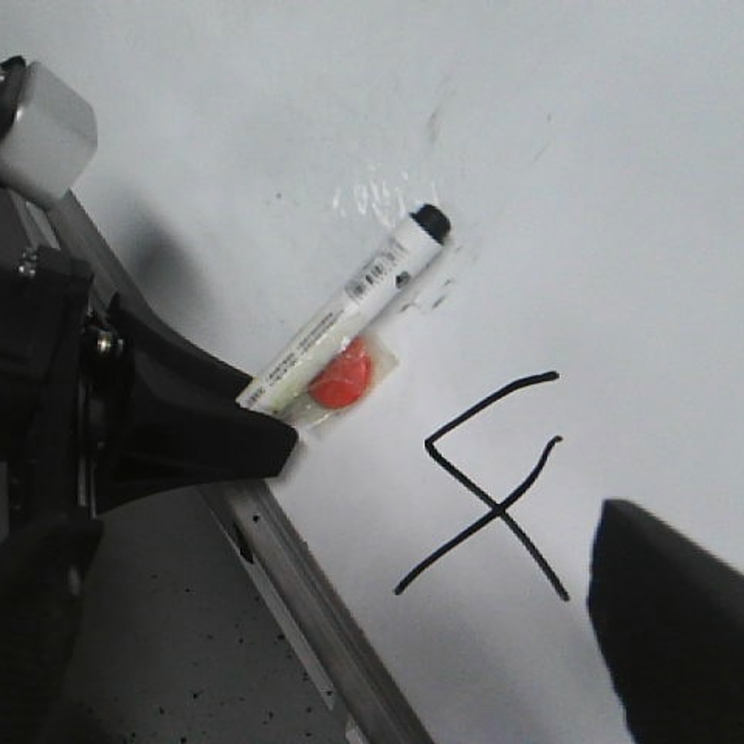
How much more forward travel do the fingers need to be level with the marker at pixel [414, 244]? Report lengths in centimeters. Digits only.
16.2
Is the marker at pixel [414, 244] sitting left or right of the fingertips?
right
